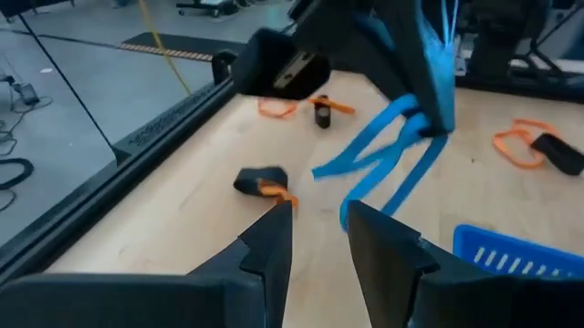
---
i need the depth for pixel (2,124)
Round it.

178 cm

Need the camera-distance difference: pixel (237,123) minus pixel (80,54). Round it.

-221 cm

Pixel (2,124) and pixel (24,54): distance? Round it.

133 cm

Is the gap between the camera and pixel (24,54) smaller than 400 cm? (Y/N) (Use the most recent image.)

Y

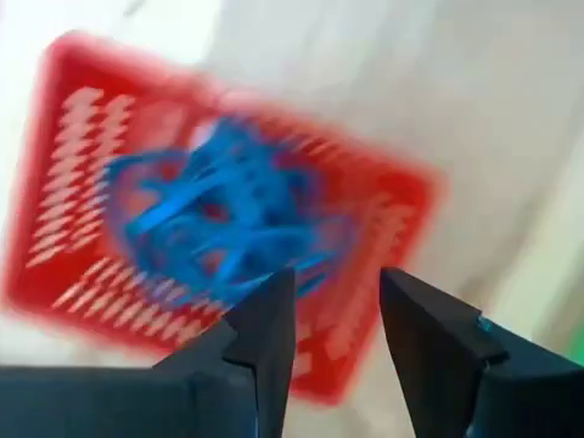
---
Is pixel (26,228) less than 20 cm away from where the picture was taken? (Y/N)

Y

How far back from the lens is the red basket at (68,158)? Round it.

17 cm

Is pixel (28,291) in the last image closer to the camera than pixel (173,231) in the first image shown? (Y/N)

Y

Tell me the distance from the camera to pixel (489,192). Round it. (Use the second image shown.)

21 cm

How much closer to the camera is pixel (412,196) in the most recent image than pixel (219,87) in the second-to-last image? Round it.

28 cm

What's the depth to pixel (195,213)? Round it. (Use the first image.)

28 cm

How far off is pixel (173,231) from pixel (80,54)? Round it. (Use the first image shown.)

314 cm

